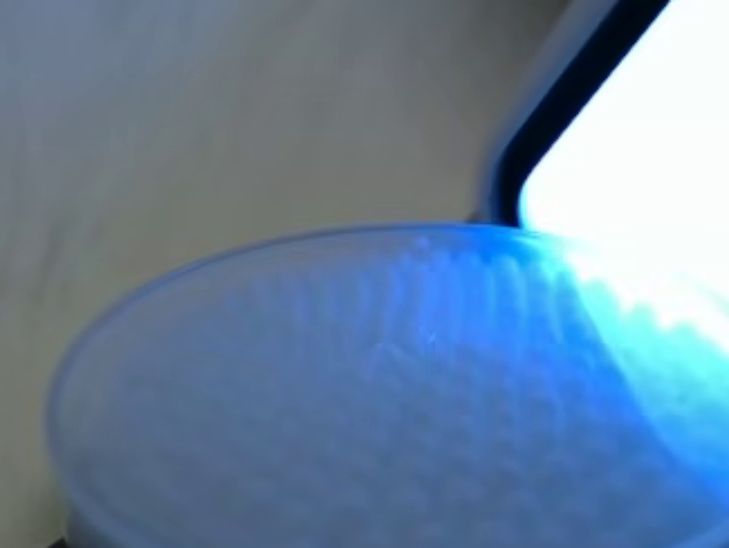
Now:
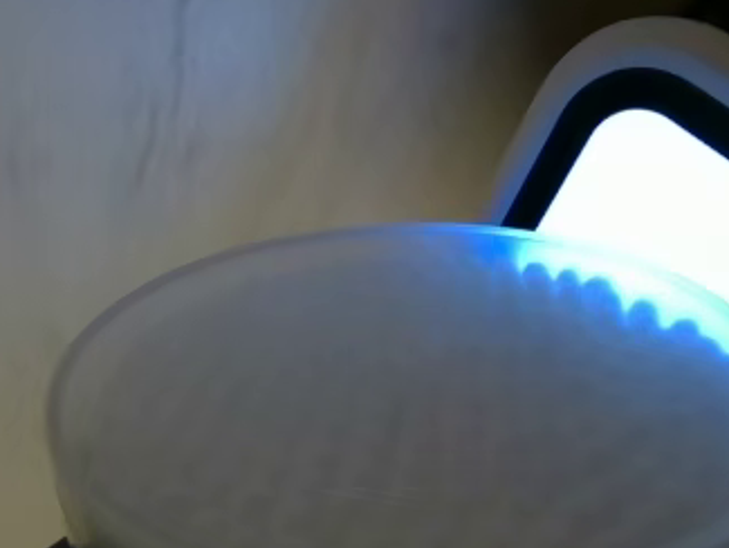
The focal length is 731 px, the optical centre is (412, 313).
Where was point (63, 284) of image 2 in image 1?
[80, 45]
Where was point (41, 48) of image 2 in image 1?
out of view
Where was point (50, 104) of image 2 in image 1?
out of view
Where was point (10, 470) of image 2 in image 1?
out of view
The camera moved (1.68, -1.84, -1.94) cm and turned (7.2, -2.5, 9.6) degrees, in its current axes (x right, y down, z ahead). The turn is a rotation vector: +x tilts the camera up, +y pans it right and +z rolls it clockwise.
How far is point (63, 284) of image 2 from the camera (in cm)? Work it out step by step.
In image 1: (80, 45)
Lens distortion: small
Corrected for the turn = (80, 45) rotated by (-7.2, 2.5, -9.6) degrees = (97, 201)
Disparity in y = 201 - 284 = -83 px
Pixels from centre = 201 - 313 = -112 px
Depth = (focal length * move down - pixels from centre * move ahead) / disparity = (731 * (-1.84) - (-112) * (-1.94)) / (-83) = (-1345.04 - 217.28) / (-83) = -1562.32 / (-83) = 18.8 cm
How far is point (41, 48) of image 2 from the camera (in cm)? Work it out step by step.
In image 1: out of view, so can't triangulate
Estimated depth ≈ 12.9 cm
